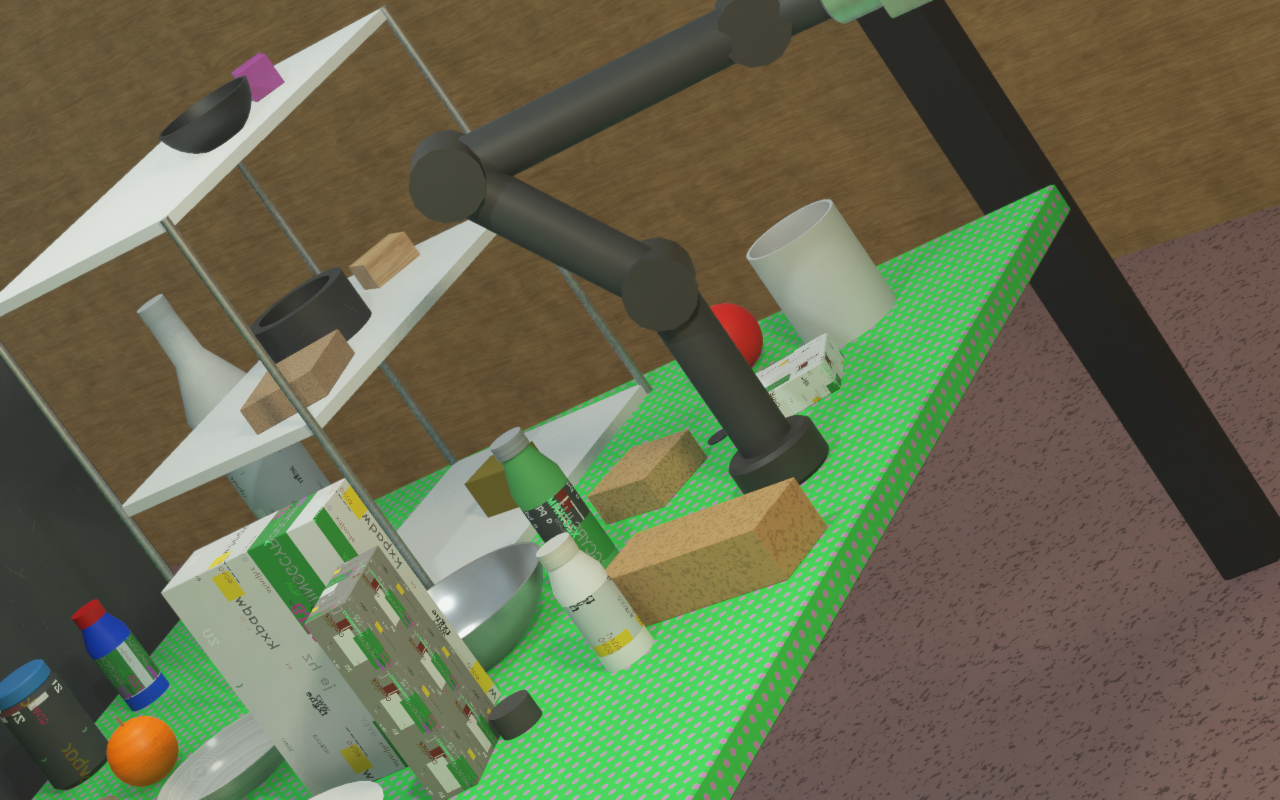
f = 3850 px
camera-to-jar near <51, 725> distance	11.6 ft
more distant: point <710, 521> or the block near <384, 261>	the block near <384, 261>
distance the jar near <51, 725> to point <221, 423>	1.1 ft
